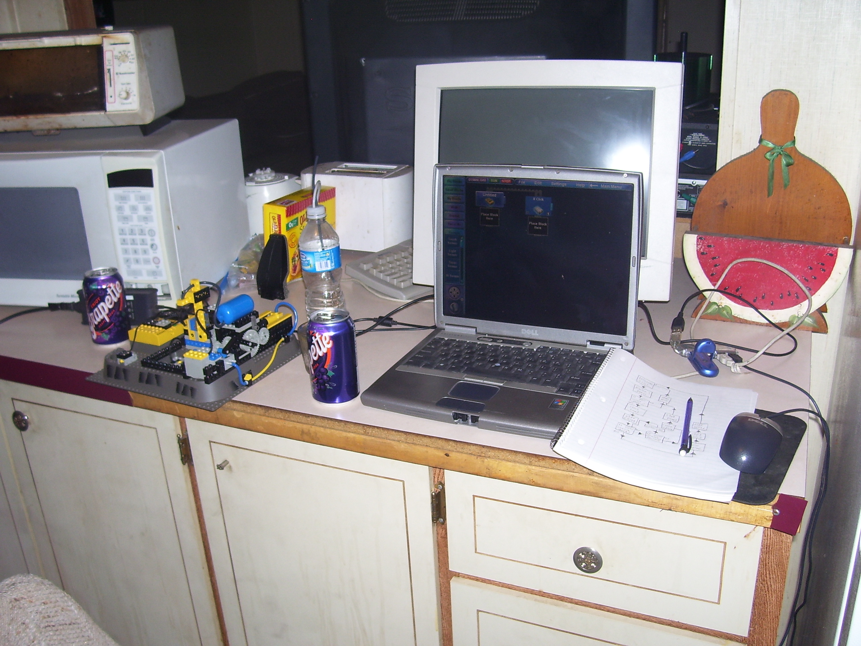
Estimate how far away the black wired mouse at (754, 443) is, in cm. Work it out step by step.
Edges: (768, 418), (741, 472)
Actual size: about 6.8 cm
Size in pixels = sqrt((768 - 741)^2 + (472 - 418)^2) = 60 px
Focal length: about 840 px
Distance = focal length * actual size / size in pixels = 840 * 6.8 / 60 = 95.2 cm
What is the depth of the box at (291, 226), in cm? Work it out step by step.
Edges: (298, 190), (297, 278)
Actual size: about 18.2 cm
Size in pixels = sqrt((298 - 297)^2 + (278 - 190)^2) = 88 px
Distance = focal length * actual size / size in pixels = 840 * 18.2 / 88 = 173.7 cm
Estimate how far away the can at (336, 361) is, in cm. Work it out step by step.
Edges: (329, 307), (336, 403)
Actual size: about 13.2 cm
Size in pixels = sqrt((336 - 329)^2 + (403 - 307)^2) = 96 px
Distance = focal length * actual size / size in pixels = 840 * 13.2 / 96 = 115.5 cm
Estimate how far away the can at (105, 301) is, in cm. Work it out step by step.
Edges: (100, 267), (111, 344)
Actual size: about 12.9 cm
Size in pixels = sqrt((111 - 100)^2 + (344 - 267)^2) = 78 px
Distance = focal length * actual size / size in pixels = 840 * 12.9 / 78 = 138.9 cm
